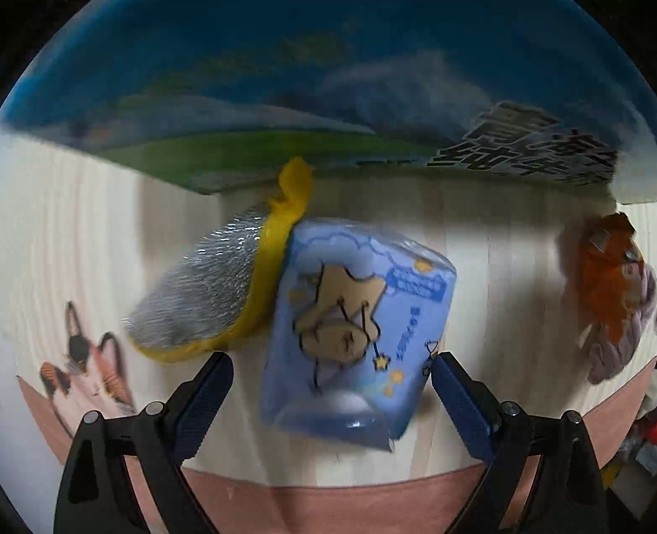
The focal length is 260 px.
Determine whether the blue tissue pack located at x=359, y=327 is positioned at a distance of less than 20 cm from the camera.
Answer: Yes.
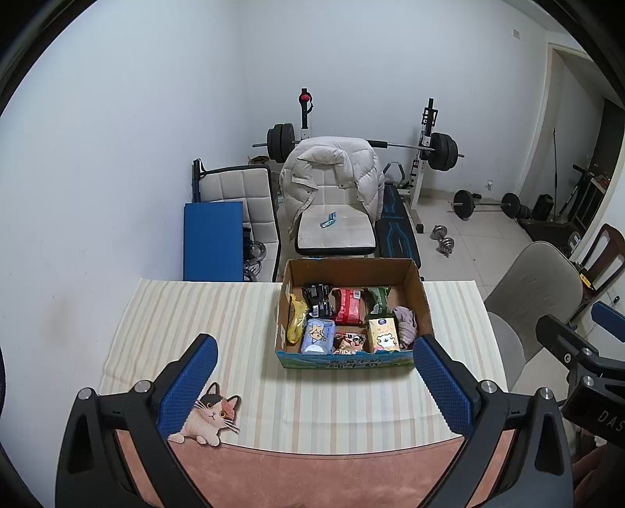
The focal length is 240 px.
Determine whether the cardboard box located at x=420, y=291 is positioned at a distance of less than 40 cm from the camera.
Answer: No.
